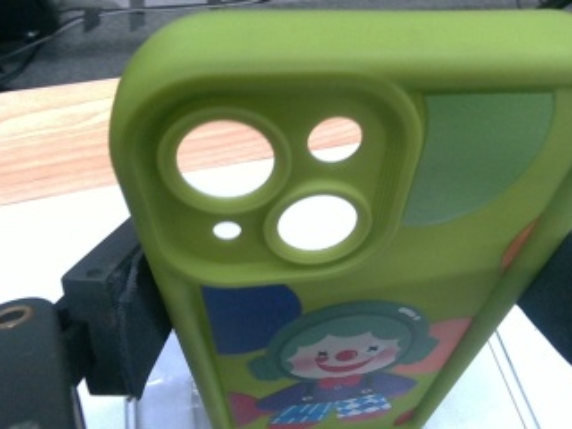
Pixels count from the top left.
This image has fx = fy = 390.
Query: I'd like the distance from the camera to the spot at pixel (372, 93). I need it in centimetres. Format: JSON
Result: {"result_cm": 5}
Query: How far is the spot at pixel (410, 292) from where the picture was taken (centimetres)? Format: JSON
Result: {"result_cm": 8}
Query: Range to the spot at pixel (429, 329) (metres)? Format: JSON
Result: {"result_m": 0.09}
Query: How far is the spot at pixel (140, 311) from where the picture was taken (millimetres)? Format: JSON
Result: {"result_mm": 73}
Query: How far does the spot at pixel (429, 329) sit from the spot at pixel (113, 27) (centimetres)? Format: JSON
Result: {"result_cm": 155}
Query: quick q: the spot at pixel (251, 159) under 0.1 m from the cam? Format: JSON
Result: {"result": false}
